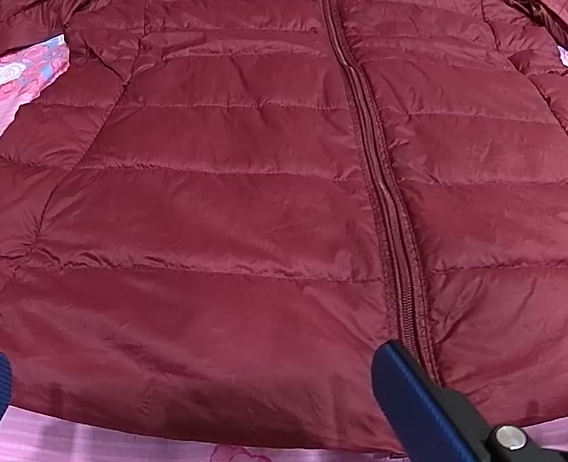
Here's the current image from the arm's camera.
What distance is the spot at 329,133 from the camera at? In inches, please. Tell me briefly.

In this image, the depth of the spot at 329,133 is roughly 10.8 inches.

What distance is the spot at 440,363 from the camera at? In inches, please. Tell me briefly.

In this image, the depth of the spot at 440,363 is roughly 7.0 inches.

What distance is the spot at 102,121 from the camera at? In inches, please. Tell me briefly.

In this image, the depth of the spot at 102,121 is roughly 10.7 inches.

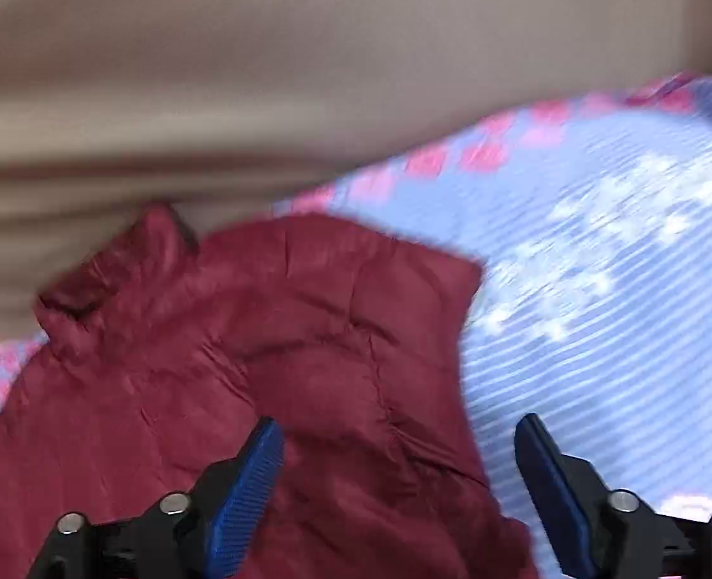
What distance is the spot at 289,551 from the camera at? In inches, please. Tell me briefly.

In this image, the depth of the spot at 289,551 is roughly 6.8 inches.

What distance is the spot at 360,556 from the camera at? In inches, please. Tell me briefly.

In this image, the depth of the spot at 360,556 is roughly 6.3 inches.

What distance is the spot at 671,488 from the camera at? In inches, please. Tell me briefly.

In this image, the depth of the spot at 671,488 is roughly 5.2 inches.

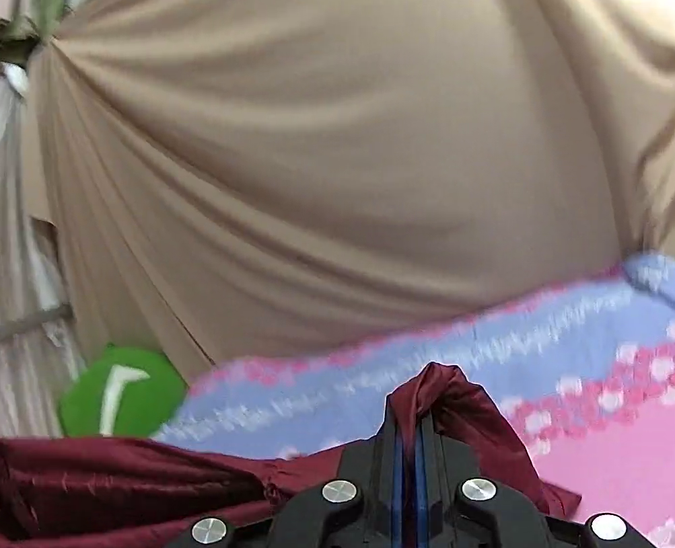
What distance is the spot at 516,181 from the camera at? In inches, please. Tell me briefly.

In this image, the depth of the spot at 516,181 is roughly 26.8 inches.

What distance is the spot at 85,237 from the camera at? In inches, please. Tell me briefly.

In this image, the depth of the spot at 85,237 is roughly 38.5 inches.

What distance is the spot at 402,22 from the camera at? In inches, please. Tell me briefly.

In this image, the depth of the spot at 402,22 is roughly 25.3 inches.

